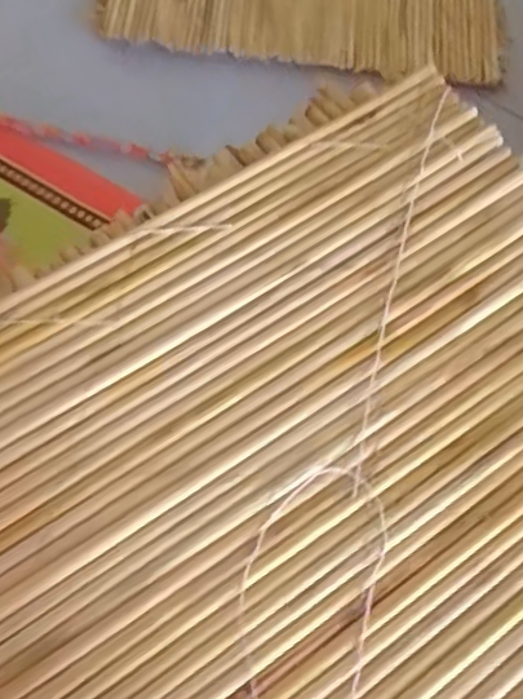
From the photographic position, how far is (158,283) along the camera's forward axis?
41.5 cm

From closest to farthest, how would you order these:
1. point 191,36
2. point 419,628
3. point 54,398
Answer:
point 419,628
point 54,398
point 191,36

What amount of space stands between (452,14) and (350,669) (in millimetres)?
860

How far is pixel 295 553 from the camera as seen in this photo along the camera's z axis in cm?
35.1

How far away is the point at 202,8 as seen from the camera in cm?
93.7

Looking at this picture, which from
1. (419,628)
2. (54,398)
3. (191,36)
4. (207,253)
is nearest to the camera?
(419,628)

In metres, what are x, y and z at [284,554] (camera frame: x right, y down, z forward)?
(0.011, 0.096, 0.350)

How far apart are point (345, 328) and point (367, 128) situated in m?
0.143

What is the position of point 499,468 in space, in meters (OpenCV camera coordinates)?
(0.117, 0.059, 0.375)

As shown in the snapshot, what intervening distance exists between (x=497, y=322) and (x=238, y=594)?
0.203 metres

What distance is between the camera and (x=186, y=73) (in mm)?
894

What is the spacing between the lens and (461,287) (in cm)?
42.3

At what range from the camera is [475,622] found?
341 mm

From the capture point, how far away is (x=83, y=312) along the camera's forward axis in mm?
404

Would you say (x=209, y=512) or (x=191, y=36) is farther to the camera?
(x=191, y=36)

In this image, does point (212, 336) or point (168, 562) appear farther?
point (212, 336)

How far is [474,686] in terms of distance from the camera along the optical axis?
0.328 metres

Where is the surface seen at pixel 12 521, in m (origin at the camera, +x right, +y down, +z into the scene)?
(-0.119, 0.082, 0.351)

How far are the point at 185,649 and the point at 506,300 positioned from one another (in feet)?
0.823

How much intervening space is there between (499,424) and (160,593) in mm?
188

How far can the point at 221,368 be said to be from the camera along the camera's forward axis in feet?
1.294

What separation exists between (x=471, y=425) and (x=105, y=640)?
0.206 m

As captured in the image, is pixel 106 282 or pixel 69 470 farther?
pixel 106 282
